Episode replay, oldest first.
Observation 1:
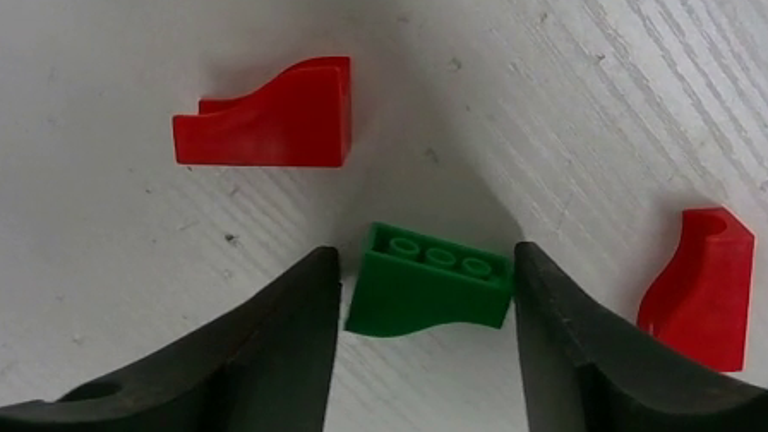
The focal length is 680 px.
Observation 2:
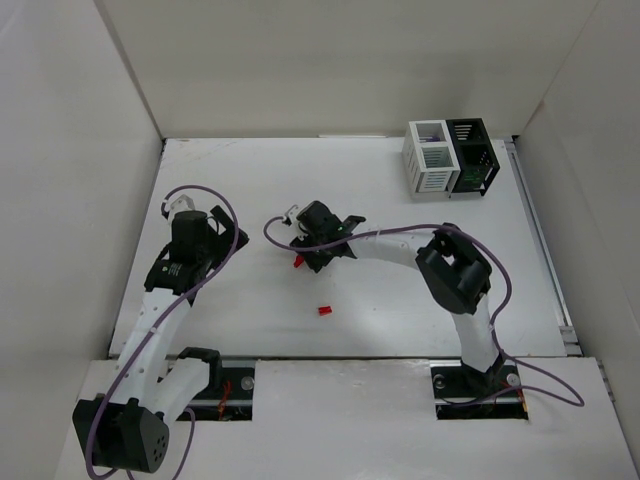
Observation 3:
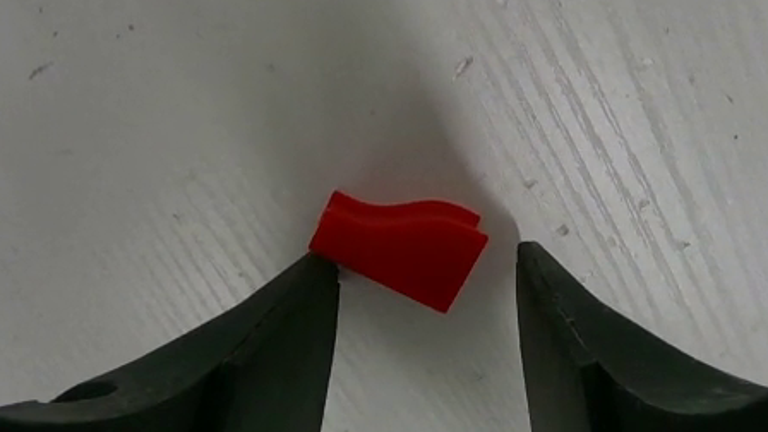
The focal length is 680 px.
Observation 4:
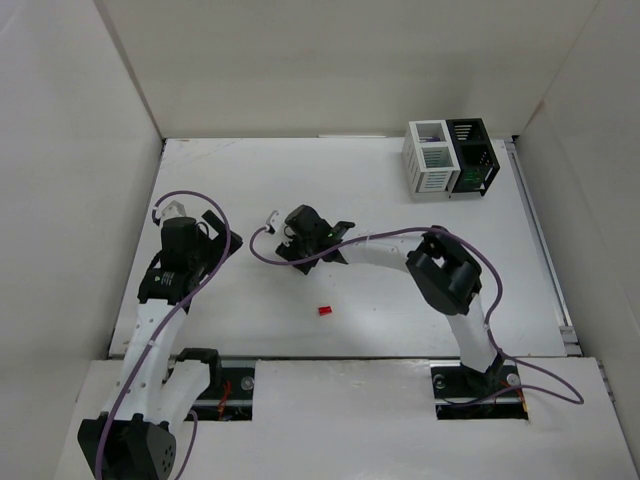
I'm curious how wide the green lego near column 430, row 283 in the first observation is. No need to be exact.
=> 19 millimeters
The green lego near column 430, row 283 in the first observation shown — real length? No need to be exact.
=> 32 millimeters
